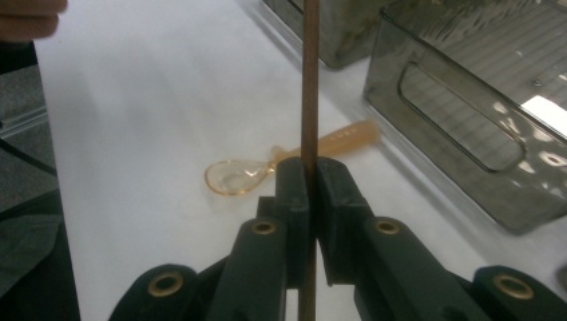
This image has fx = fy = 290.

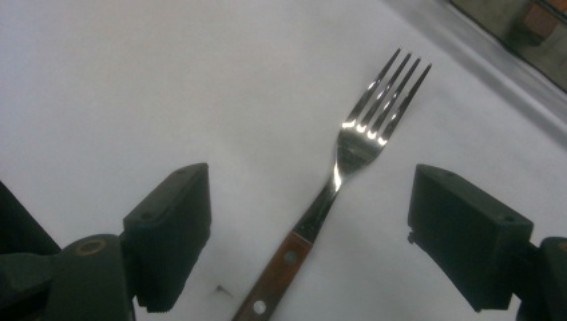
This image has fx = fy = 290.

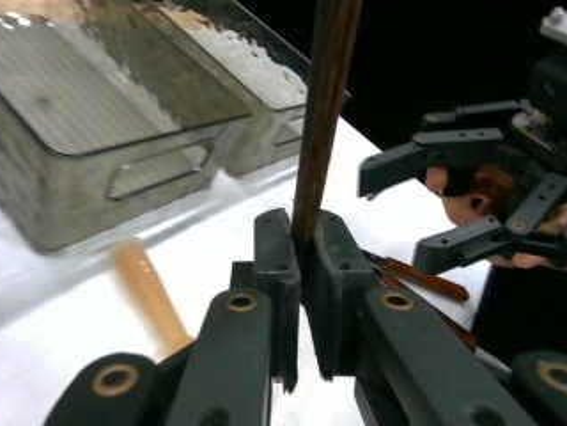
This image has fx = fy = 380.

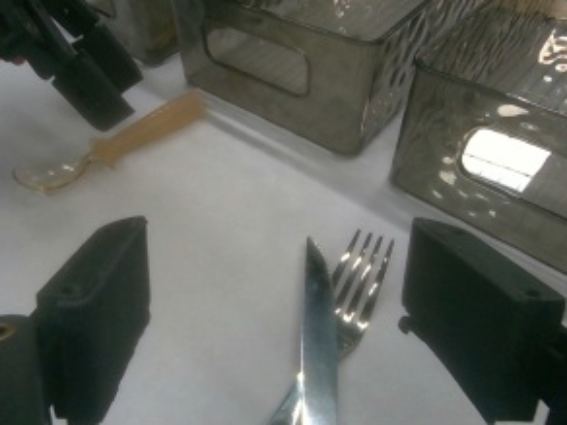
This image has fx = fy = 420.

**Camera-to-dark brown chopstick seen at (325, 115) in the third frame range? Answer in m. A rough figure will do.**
Roughly 0.07 metres

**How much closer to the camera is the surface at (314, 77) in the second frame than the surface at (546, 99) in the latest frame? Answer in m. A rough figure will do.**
0.14 metres

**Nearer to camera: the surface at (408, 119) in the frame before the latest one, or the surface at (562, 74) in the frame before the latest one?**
The surface at (562, 74) in the frame before the latest one

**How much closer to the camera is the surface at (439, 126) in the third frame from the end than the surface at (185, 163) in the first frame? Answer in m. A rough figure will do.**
0.07 metres

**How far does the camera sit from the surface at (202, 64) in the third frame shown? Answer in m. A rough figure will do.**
Roughly 0.32 metres

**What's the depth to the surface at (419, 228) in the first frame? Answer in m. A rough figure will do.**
Roughly 0.19 metres

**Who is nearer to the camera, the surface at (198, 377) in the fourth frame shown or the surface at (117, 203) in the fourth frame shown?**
The surface at (198, 377) in the fourth frame shown

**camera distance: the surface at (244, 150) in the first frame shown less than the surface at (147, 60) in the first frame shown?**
Yes

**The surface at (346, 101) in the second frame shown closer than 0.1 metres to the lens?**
No

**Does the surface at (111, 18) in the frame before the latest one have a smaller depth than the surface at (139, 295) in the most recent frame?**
No

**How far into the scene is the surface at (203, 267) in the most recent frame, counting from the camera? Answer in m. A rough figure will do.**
Roughly 0.21 metres

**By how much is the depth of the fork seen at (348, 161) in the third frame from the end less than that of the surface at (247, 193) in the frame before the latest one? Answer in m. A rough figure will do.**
0.19 metres

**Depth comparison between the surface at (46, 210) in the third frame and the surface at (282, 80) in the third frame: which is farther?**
The surface at (282, 80) in the third frame

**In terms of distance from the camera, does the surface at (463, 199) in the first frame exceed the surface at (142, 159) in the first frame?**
No

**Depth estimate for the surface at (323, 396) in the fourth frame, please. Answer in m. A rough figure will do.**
Roughly 0.17 metres

